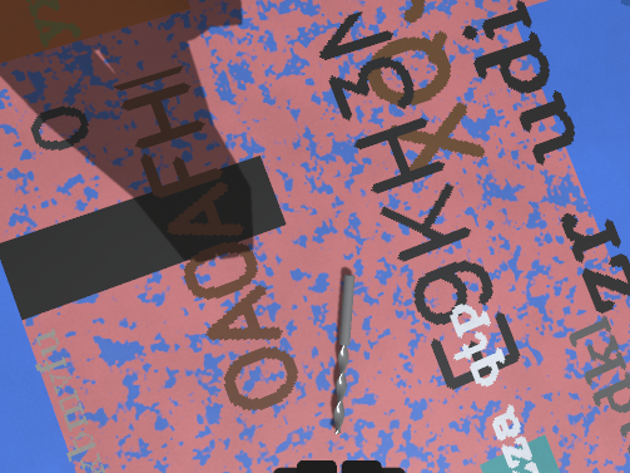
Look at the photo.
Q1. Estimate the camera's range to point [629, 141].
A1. 18.7 centimeters

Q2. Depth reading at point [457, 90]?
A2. 18.2 centimeters

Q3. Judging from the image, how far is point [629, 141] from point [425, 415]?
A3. 12.9 centimeters

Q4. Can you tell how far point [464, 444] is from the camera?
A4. 16.6 centimeters

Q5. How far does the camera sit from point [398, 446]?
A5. 16.4 centimeters

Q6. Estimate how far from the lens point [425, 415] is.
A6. 16.6 centimeters

